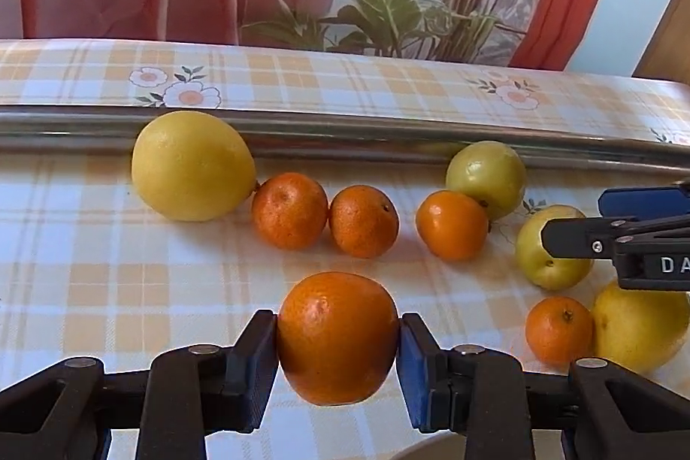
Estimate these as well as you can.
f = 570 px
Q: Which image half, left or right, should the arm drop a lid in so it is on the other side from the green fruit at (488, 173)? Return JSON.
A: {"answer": "left"}
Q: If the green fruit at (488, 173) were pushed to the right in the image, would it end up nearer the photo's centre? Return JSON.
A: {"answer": "no"}
